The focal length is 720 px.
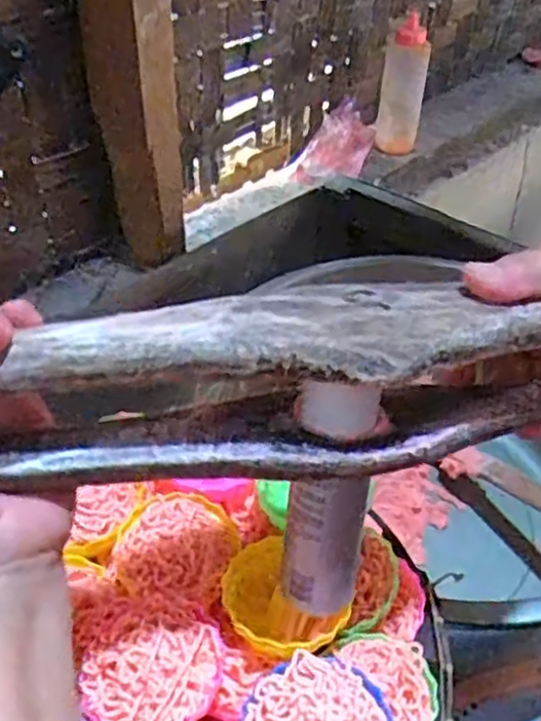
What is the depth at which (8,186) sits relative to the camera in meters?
0.725

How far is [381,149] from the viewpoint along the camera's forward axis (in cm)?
107.2

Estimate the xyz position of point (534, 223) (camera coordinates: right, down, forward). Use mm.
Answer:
(599, -311, 1595)

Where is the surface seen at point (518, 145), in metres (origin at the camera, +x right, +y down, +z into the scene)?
(0.467, -0.403, 1.321)

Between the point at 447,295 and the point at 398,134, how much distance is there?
2.946 feet

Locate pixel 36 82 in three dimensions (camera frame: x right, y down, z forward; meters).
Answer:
(-0.215, -0.257, 0.683)

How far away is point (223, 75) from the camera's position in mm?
878

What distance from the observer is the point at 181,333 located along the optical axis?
0.242 meters

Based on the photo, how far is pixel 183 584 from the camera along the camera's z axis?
1.146ft

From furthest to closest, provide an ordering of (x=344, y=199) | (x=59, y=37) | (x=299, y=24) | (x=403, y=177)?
(x=403, y=177)
(x=299, y=24)
(x=344, y=199)
(x=59, y=37)

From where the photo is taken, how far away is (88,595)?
0.351 metres

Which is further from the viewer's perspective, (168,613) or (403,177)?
(403,177)

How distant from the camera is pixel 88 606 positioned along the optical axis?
34.8 centimetres

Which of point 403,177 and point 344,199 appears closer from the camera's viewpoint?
point 344,199

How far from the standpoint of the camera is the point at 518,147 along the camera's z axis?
1323 mm

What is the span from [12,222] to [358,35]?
0.569 metres

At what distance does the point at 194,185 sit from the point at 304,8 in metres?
0.261

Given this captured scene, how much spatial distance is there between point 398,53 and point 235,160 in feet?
0.893

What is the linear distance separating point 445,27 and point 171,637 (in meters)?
1.123

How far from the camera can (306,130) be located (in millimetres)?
1036

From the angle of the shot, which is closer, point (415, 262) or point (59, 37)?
point (59, 37)

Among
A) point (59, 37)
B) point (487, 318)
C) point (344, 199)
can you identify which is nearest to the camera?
point (487, 318)

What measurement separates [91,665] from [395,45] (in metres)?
0.898
